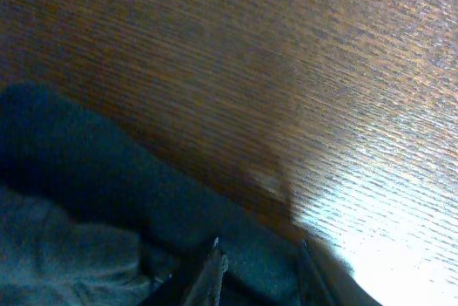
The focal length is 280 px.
Is the hand placed to the right of the grey garment @ 58,261? Write 1 for yes and 0 for no. 1
Which vertical image direction gets the gripper out of the way of the dark cloth @ 58,153? Down.
To reach the dark cloth @ 58,153, which vertical direction in the picture must the grey garment @ 58,261 travel? Up.
Which way do you shift the gripper sideways to narrow the gap between it and the dark cloth @ 58,153? Left.
